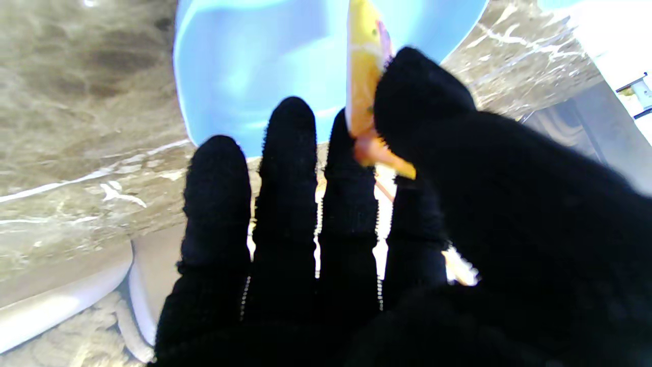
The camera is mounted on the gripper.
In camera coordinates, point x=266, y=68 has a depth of 12.8 cm.
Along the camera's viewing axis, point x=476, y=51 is 21.5 cm out.
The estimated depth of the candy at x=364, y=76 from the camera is 9.0 cm.
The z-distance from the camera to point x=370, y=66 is 9.0 cm.
